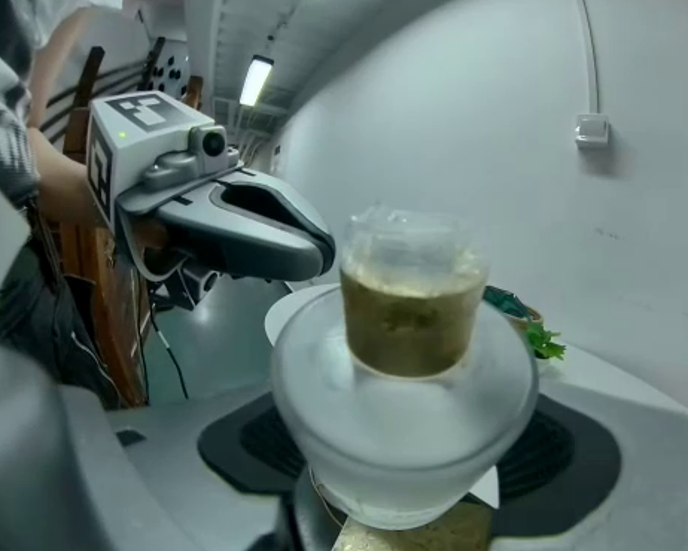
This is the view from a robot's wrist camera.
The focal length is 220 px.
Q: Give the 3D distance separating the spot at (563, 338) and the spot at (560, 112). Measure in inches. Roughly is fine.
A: approx. 26 in
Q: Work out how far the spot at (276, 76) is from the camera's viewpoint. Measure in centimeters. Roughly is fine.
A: approx. 227 cm
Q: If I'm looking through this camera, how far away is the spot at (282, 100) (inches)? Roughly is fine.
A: approx. 109 in
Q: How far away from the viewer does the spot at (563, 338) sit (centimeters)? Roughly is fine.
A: approx. 42 cm
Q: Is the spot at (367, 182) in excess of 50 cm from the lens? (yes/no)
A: yes
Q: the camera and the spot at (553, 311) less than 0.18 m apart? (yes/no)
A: no
